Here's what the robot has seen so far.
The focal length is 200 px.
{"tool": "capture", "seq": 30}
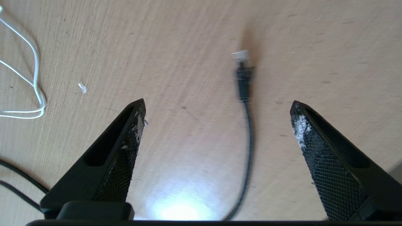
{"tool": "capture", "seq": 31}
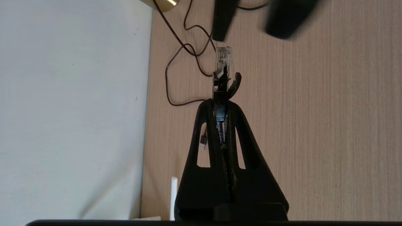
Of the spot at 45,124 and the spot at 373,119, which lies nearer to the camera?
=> The spot at 373,119.
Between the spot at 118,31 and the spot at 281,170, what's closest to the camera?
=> The spot at 281,170.
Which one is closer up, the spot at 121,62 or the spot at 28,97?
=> The spot at 28,97.
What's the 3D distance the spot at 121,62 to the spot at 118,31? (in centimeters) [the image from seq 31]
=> About 7.3 cm.
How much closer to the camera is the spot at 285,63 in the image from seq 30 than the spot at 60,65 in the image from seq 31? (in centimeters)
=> 19.9 cm.
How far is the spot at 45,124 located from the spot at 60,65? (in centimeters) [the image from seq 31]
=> About 11.5 cm.
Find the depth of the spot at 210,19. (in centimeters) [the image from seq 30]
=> About 19.1 cm.
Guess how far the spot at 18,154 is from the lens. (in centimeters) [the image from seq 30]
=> About 33.6 cm.
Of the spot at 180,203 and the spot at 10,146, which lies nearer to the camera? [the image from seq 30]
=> The spot at 180,203.
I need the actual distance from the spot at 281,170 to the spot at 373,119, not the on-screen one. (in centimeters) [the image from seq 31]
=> About 15.6 cm.
